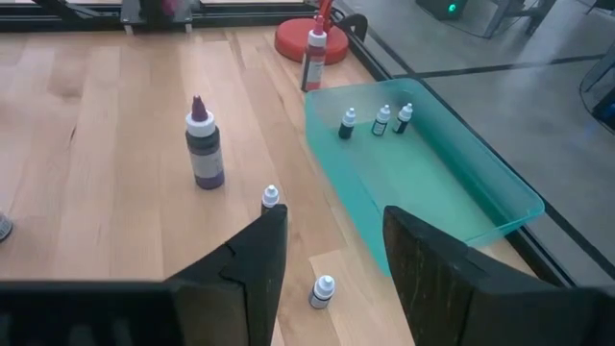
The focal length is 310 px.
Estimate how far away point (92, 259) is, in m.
0.300
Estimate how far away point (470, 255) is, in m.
0.070
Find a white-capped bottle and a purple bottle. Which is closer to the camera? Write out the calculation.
White-capped bottle: pixel (405, 114), depth ≈ 45.9 cm
Purple bottle: pixel (202, 133), depth ≈ 31.0 cm
Comparison: 31.0 < 45.9
Closer to the camera: purple bottle
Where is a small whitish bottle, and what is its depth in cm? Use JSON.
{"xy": [323, 289], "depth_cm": 27.5}
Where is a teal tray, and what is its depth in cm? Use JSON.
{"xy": [428, 171], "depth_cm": 43.6}
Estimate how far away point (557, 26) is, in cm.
323.4
